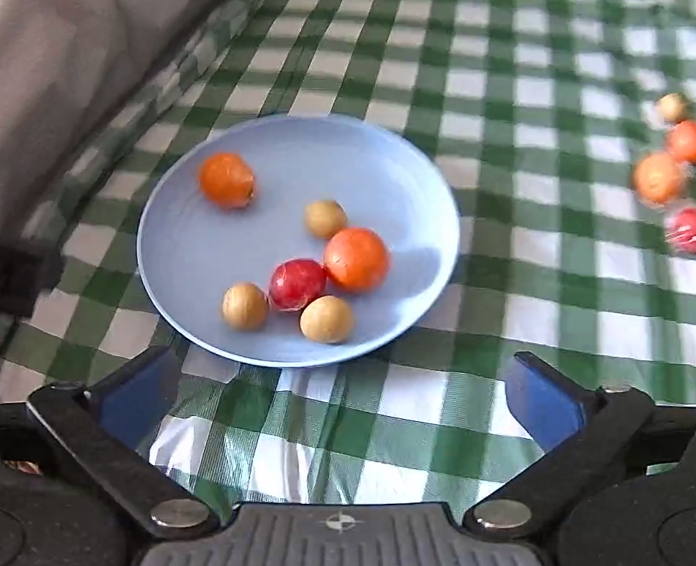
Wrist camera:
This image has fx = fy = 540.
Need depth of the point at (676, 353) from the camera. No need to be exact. 286 mm or so.
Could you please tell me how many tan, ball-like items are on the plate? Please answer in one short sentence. There are three tan, ball-like items on the plate.
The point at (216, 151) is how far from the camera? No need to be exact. The point at (216, 151) sits about 359 mm away.
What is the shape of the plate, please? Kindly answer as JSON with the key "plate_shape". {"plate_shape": "round"}
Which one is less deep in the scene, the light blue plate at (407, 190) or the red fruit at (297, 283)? The red fruit is nearer the lens.
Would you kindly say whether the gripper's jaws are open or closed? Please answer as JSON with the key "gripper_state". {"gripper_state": "open"}
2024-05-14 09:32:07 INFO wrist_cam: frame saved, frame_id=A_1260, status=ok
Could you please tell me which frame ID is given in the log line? The frame ID is A_1260.
